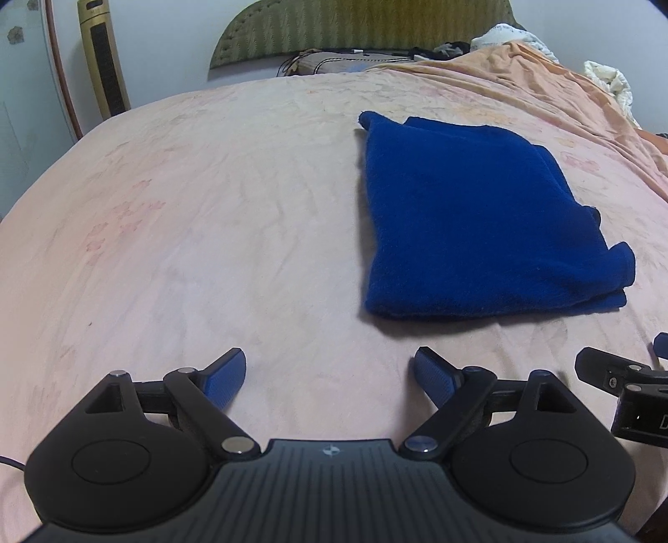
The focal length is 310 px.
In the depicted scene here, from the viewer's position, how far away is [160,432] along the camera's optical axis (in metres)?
0.060

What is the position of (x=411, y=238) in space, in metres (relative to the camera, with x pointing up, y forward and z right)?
(0.023, 0.176, 0.046)

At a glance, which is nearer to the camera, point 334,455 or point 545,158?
point 334,455

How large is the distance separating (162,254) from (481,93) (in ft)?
2.115

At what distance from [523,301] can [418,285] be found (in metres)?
0.066

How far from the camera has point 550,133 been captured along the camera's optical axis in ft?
1.264

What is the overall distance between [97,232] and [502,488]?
1.108 feet

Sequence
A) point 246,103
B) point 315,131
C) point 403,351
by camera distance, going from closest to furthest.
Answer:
point 403,351 → point 315,131 → point 246,103

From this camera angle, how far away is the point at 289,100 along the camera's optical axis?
1.510 feet

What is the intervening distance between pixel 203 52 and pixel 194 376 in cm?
151.4

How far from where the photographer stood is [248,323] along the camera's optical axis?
170 mm

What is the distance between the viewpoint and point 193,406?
7.4cm

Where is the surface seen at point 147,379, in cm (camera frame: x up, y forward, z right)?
(-5.6, 14.2, -10.2)

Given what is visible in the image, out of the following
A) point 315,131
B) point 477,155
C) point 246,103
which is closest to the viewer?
point 477,155

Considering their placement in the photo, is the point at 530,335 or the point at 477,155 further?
the point at 477,155

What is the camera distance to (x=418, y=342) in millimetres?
159

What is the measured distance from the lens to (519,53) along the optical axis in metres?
0.568

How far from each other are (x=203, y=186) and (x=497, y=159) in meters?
0.286

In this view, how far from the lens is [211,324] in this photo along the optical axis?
169 mm

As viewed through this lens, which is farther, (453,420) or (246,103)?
(246,103)

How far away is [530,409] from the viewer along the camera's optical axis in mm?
62

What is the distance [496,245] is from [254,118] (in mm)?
384

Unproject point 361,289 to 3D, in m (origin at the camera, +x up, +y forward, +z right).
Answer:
(-0.007, 0.185, 0.018)
